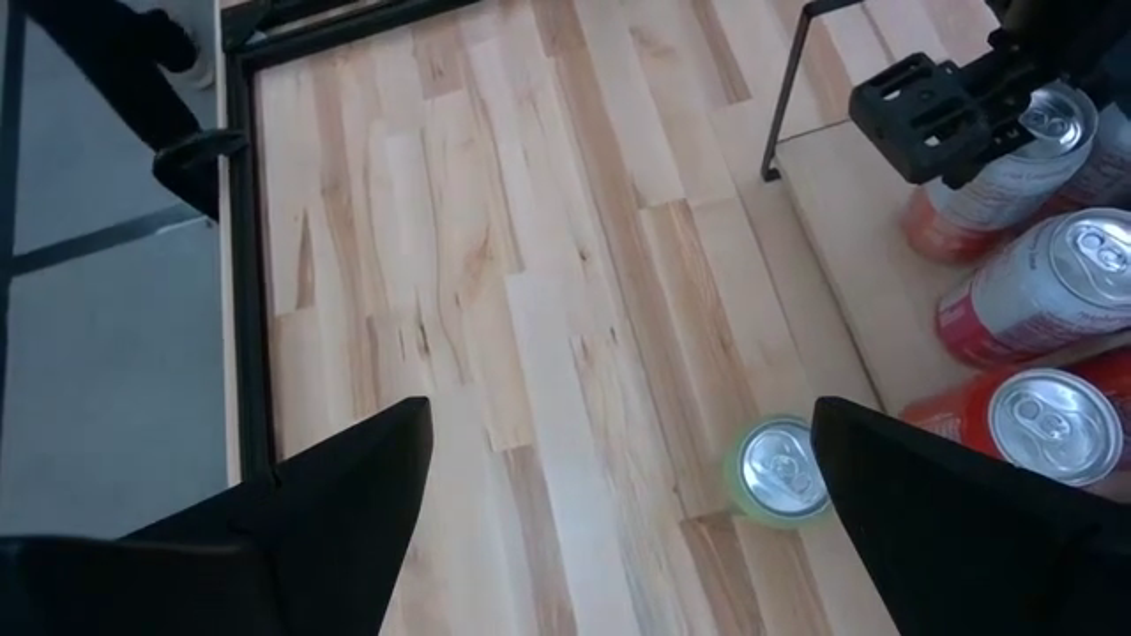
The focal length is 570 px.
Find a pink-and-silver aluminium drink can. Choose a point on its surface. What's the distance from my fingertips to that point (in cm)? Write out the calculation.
Where the fingertips would meet: at (623, 424), depth ≈ 11.0 cm
Pink-and-silver aluminium drink can: at (1043, 299), depth ≈ 29.3 cm
Ahead = object depth − fingertip depth = 29.3 − 11.0 = 18.3 cm
Right of the fingertips ≈ 23.5 cm
Down from the fingertips ≈ -3.2 cm
Straight-line distance = √(ahead² + right² + down²) = √(18.3² + 23.5² + (-3.2)²) = 30.0 cm
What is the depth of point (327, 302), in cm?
54.1
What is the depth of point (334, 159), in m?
0.599
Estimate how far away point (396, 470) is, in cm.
8.9
